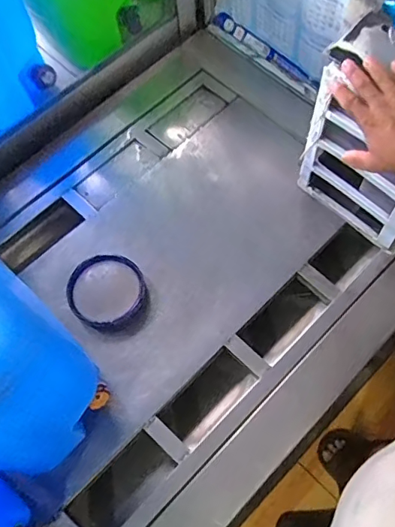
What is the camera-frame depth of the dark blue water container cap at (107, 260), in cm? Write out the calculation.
Opposite edges: (65, 295), (150, 295)
Actual size across the view ≈ 13.5 cm
Size in the image = 150 - 65 = 85 px
Focal length ≈ 490 px
Distance from the camera = focal length × actual size / size in the image = 490 × 13.5 / 85 = 77.8 cm
